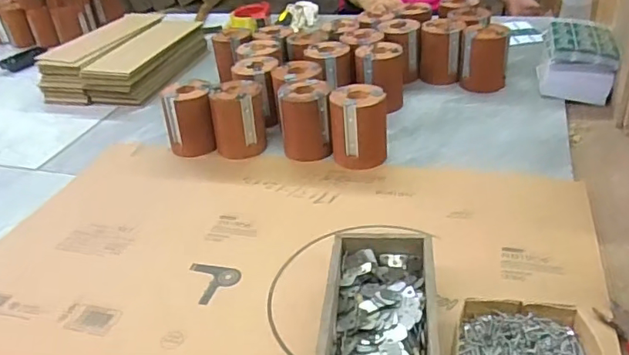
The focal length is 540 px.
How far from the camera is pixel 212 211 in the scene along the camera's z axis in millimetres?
709

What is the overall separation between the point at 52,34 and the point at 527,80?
112.7 centimetres

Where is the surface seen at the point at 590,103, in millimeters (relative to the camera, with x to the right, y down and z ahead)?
(446, -120, 868)

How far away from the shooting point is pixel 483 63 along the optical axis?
2.970ft

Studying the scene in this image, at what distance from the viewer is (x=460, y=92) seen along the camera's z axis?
37.39 inches

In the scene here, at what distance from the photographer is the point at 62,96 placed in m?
1.044

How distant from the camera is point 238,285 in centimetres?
59.2

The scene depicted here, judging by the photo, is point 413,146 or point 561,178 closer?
point 561,178

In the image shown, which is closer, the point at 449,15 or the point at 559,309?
the point at 559,309

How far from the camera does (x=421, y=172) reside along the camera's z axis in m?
0.748

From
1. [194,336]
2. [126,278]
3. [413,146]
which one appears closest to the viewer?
[194,336]

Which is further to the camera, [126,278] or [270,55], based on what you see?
[270,55]

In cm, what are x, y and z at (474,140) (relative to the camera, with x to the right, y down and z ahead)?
(24.3, -5.7, 81.2)

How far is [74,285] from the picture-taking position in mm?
612

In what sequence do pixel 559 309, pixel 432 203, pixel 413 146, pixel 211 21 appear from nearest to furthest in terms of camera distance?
pixel 559 309, pixel 432 203, pixel 413 146, pixel 211 21

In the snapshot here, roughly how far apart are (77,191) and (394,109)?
0.517 metres

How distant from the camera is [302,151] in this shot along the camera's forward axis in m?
0.793

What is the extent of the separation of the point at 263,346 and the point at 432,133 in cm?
46.0

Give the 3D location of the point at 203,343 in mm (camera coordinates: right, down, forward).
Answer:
(-110, 164, 529)

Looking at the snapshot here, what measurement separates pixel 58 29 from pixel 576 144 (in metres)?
1.173

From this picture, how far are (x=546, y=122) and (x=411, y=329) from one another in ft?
1.622

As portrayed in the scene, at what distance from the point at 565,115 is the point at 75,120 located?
0.853 meters

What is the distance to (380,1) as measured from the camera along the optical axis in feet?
4.329
